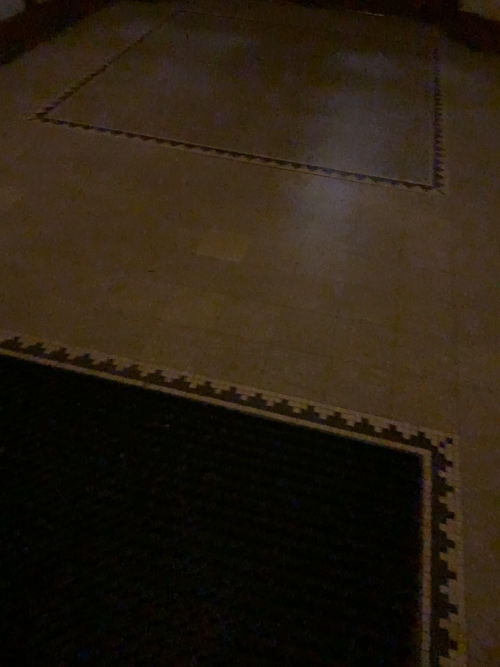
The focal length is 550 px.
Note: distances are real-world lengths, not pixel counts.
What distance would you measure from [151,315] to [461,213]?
1.53m

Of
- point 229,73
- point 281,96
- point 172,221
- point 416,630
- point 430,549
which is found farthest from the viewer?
point 229,73

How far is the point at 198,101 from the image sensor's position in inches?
128

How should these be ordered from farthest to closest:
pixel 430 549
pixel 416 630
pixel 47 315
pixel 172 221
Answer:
1. pixel 172 221
2. pixel 47 315
3. pixel 430 549
4. pixel 416 630

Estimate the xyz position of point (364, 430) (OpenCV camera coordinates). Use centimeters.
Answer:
(33, 30, 160)

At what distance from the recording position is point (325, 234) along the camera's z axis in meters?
2.34

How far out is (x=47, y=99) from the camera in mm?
3146

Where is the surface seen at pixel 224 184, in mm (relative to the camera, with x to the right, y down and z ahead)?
(-116, -658, 2576)

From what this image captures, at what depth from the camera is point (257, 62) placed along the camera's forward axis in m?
3.82

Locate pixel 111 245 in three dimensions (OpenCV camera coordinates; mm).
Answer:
(-538, -320, 2176)

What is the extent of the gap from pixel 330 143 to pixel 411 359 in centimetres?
159

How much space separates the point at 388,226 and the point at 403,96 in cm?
158

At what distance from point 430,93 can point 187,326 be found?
8.85 feet

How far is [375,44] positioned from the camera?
429 cm

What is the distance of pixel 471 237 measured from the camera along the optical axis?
2400mm

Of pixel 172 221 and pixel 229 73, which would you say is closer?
pixel 172 221

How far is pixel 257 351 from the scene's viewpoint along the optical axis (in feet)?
5.93

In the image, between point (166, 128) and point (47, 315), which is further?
point (166, 128)

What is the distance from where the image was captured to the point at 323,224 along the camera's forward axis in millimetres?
2398

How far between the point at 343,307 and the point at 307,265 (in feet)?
0.88

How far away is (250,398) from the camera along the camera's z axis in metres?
1.66

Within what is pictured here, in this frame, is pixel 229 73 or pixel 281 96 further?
pixel 229 73

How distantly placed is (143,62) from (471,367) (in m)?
3.00
